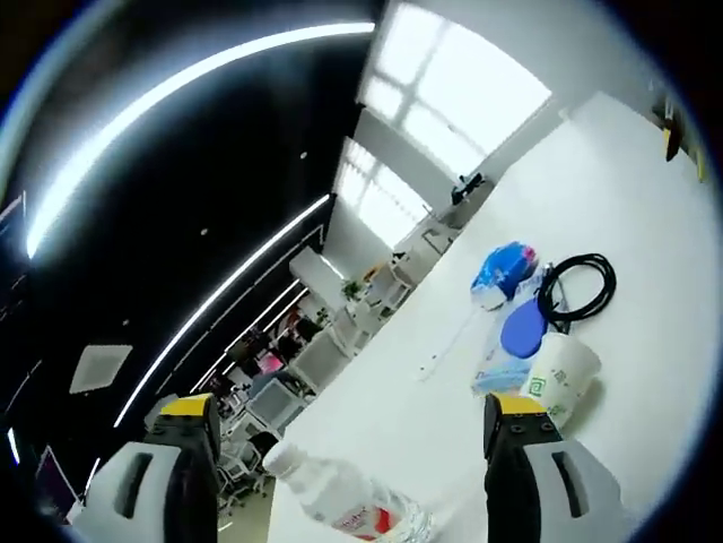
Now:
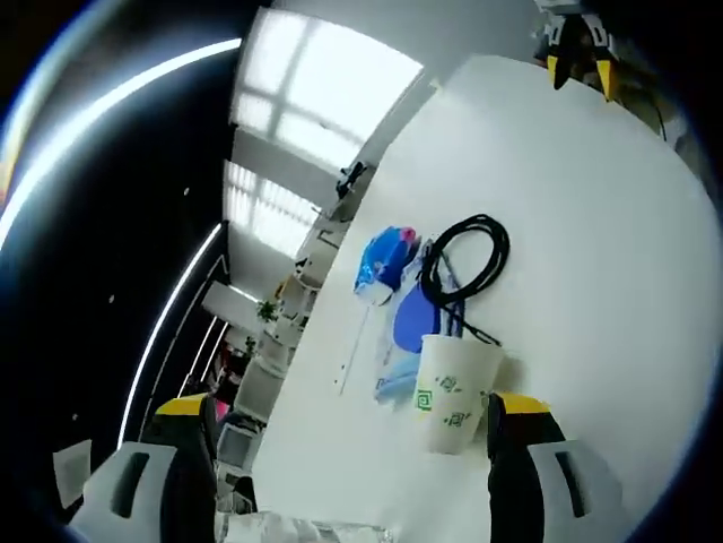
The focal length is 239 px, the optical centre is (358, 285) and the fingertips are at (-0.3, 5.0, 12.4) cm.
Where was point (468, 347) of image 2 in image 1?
[582, 350]
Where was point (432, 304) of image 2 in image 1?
[543, 318]
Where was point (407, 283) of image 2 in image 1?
[521, 296]
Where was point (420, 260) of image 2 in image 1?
[540, 279]
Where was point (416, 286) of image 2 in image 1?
[532, 300]
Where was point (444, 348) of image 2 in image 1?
[564, 345]
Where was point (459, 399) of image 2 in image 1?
[564, 393]
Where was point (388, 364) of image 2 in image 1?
[490, 360]
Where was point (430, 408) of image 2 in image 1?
[540, 395]
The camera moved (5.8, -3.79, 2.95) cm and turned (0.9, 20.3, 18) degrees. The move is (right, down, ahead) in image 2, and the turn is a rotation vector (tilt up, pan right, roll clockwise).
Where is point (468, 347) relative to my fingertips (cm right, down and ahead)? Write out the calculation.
In image 1: (582, 350)
Lens distortion: too large to triangulate
Estimated depth ≈ 14.5 cm
Right of the camera ≈ 7.4 cm
Down from the camera ≈ 4.1 cm
From the fingertips = (right, down, depth) − fingertips = (7.4, 4.1, 14.5) − (-0.3, 5.0, 12.4) = (7.7, -0.9, 2.1) cm
Between the fingers? no
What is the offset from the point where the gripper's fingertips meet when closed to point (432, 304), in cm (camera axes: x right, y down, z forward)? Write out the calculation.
In image 1: (543, 318)
Lens distortion: too large to triangulate
Estimated depth ≈ 28.3 cm
Right of the camera ≈ 9.0 cm
Down from the camera ≈ 2.3 cm
From the fingertips = (right, down, depth) − fingertips = (9.0, 2.3, 28.3) − (-0.3, 5.0, 12.4) = (9.3, -2.7, 15.9) cm
Between the fingers? no
